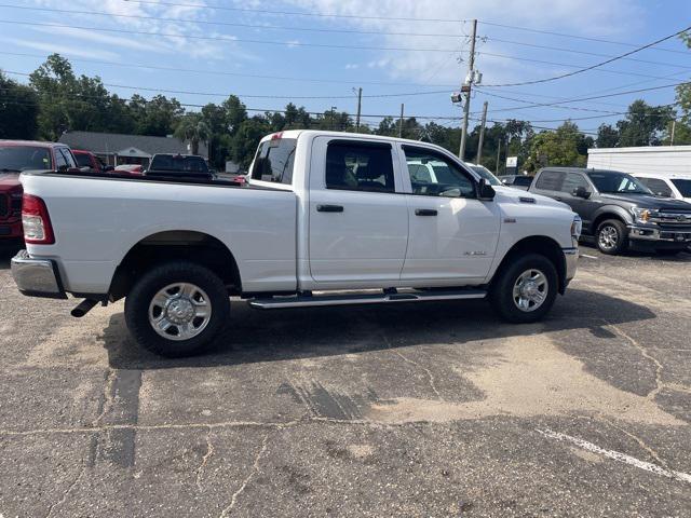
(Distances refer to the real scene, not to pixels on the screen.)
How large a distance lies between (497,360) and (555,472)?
189 cm

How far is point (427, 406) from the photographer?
160 inches

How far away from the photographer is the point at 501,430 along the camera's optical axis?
3754 mm

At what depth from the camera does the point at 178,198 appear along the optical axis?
449cm

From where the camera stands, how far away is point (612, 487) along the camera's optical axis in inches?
123

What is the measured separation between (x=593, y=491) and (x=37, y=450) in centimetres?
330

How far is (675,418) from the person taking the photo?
4055 mm

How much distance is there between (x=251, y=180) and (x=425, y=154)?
6.76 feet

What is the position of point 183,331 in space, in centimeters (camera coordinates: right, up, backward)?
(-144, -64, -475)

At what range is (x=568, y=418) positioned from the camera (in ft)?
13.0

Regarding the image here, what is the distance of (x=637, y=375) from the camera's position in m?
4.90

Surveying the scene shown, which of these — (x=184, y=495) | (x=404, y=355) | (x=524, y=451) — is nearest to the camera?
(x=184, y=495)

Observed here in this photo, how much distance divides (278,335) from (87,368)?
182cm

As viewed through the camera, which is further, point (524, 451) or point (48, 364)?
point (48, 364)

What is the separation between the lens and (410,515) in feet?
9.18

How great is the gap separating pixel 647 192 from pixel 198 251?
38.6 feet

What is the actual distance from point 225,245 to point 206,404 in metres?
1.43

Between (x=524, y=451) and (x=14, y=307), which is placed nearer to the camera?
(x=524, y=451)

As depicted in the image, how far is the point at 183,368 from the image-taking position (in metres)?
4.61

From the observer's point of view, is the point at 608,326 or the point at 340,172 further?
the point at 608,326

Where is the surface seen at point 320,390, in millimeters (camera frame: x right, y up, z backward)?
(-202, -1046, -4281)

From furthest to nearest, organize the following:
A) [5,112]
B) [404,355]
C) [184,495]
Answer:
[5,112] > [404,355] > [184,495]

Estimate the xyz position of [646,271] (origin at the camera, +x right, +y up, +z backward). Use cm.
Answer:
(594, -25, -1061)
